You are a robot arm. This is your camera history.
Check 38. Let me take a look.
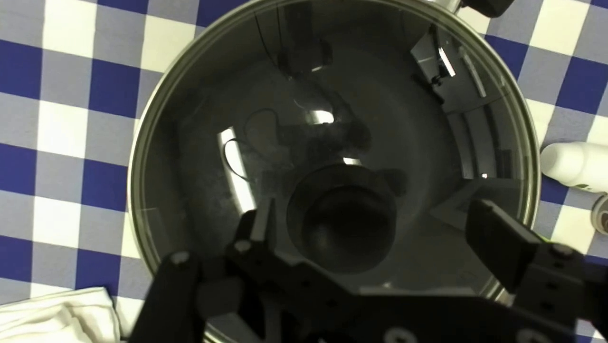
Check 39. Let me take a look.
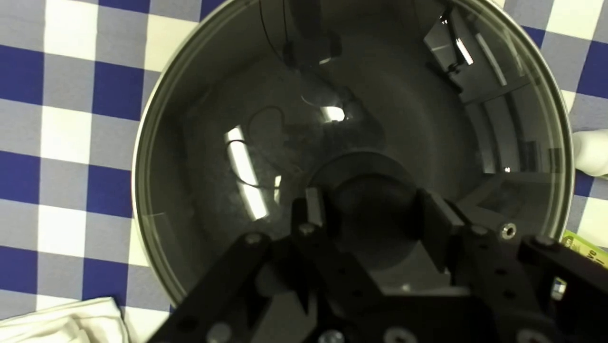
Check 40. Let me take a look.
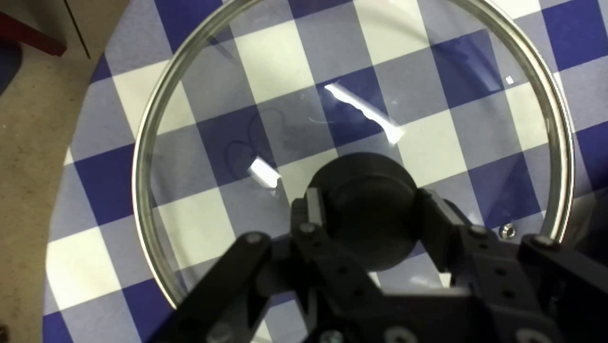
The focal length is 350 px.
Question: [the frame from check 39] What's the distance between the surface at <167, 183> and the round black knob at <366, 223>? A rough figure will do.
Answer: 0.14 m

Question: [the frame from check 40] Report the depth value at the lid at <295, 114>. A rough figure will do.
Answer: 0.23 m

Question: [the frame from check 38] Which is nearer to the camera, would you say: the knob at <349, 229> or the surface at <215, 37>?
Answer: the knob at <349, 229>

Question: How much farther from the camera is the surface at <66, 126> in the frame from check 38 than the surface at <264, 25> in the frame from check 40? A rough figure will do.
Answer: 0.08 m

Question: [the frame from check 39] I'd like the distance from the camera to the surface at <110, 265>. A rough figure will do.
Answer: 0.32 m

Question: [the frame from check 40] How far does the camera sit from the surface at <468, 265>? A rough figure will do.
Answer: 0.11 m

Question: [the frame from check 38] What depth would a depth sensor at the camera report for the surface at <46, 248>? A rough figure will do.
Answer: 0.33 m

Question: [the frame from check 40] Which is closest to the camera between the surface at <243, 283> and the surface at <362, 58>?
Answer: the surface at <243, 283>

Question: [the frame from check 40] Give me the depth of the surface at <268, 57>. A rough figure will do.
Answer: 0.23 m

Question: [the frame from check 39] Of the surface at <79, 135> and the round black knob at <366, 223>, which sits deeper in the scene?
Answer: the surface at <79, 135>

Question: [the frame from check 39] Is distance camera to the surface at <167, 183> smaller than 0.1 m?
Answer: no

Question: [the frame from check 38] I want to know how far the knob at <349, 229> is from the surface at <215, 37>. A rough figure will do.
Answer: 0.13 m

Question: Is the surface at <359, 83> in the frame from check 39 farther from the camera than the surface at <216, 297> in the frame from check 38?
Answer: yes

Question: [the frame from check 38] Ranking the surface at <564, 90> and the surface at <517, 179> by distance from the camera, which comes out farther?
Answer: the surface at <564, 90>

